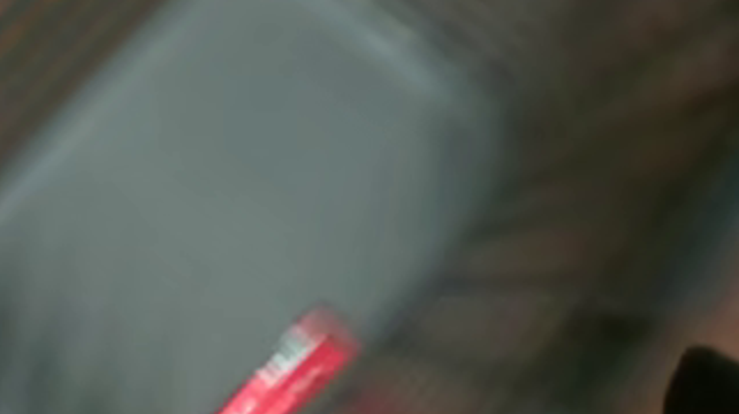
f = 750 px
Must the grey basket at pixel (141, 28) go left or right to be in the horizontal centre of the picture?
right
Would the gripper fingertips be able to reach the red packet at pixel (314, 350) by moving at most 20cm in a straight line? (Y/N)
N
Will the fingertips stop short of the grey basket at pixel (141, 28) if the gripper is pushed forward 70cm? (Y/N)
N
